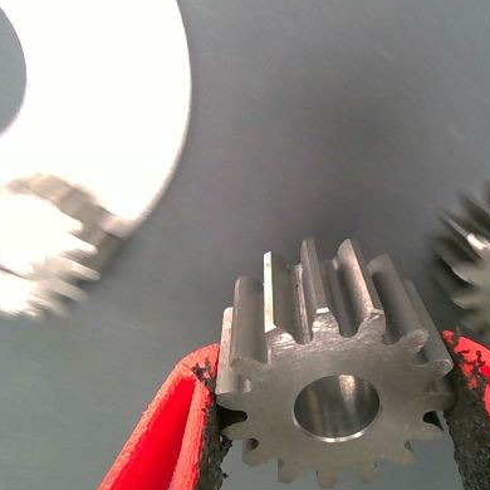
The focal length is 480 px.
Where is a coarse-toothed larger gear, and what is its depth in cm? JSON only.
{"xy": [334, 361], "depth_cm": 7.8}
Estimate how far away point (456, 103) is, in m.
0.163
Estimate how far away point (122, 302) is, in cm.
18.1
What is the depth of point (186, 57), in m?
0.149
